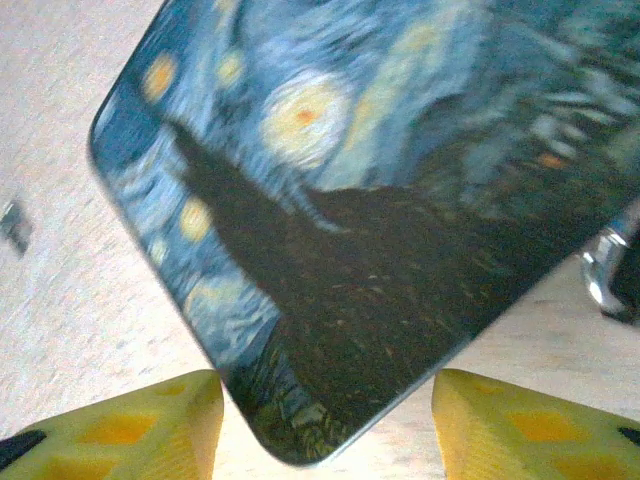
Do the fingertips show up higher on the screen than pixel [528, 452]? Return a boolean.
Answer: True.
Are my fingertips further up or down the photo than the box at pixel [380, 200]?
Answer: The fingertips are further down in the photo.
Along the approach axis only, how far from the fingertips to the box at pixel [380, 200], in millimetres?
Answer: It's 9mm.
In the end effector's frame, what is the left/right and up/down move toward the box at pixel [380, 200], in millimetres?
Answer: The gripper should go 11mm right and 44mm up.
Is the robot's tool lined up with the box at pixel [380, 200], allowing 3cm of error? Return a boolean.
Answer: False
